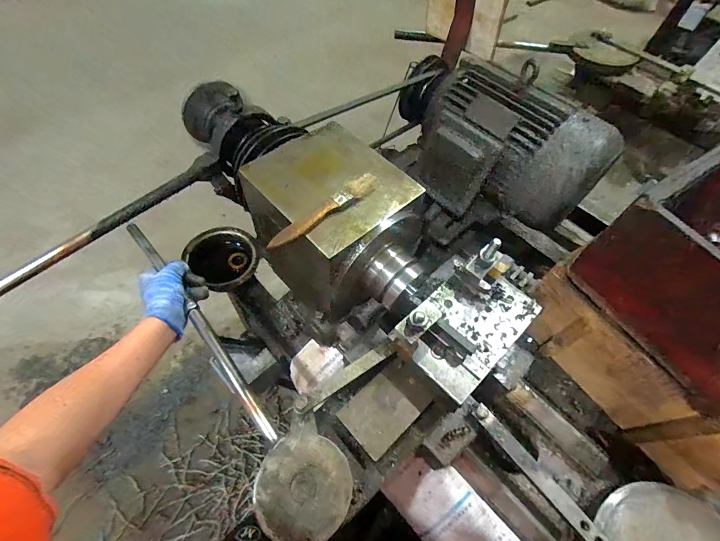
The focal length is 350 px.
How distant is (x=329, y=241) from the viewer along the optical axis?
0.373 m

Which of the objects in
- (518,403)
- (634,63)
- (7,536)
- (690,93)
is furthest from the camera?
(634,63)

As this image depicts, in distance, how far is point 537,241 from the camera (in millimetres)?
779

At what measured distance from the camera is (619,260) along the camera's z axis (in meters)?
0.445

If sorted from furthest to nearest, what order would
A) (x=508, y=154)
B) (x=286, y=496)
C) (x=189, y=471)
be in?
(x=189, y=471) → (x=508, y=154) → (x=286, y=496)

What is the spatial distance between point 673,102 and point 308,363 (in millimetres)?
1038

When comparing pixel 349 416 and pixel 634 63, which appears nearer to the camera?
pixel 349 416

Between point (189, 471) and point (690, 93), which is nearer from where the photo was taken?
point (690, 93)

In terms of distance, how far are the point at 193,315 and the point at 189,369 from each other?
0.956m

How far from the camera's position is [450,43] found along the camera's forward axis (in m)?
0.808

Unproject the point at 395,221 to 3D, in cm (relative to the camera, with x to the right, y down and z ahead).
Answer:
(4.1, -5.5, 40.0)

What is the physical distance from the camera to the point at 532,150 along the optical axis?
0.545 m

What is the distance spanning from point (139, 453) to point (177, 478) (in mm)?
163

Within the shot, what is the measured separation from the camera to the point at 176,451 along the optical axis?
113.0 cm

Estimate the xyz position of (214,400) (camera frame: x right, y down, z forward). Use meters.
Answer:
(-0.512, 0.456, 1.235)

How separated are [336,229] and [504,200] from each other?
35.8 centimetres

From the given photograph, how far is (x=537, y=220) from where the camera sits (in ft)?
1.918

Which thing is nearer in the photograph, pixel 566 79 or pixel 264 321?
pixel 264 321

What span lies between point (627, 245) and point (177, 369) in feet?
4.497

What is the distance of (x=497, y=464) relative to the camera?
43.9 cm

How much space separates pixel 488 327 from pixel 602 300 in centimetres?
18.3

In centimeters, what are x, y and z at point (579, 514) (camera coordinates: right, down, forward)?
(23.5, 26.1, 37.6)

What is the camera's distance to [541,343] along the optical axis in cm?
61.1
